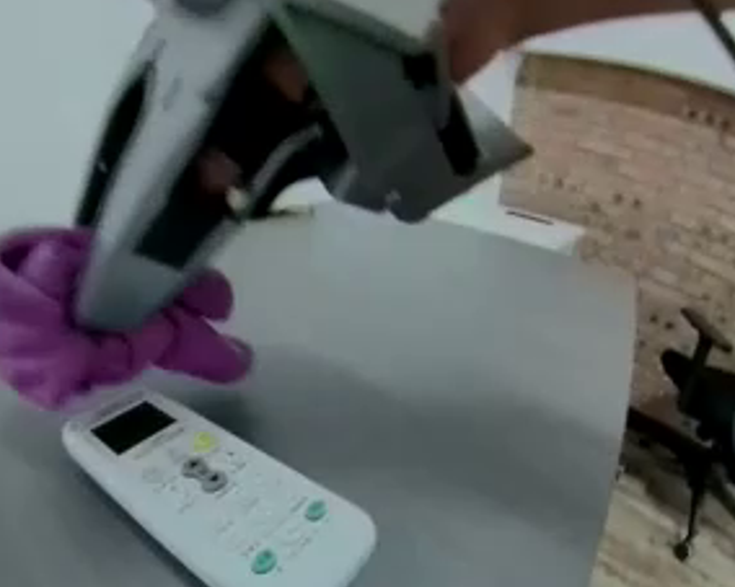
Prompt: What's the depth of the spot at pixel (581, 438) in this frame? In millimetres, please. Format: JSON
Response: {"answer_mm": 210}

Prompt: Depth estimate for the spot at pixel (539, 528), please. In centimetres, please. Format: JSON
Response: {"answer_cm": 14.1}

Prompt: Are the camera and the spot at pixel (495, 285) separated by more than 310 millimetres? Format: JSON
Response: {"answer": true}

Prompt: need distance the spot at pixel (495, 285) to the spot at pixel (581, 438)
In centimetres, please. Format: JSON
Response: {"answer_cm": 28.9}

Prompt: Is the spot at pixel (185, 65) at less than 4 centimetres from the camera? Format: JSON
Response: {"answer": false}

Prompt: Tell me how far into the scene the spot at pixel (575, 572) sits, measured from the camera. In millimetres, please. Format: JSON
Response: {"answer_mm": 122}

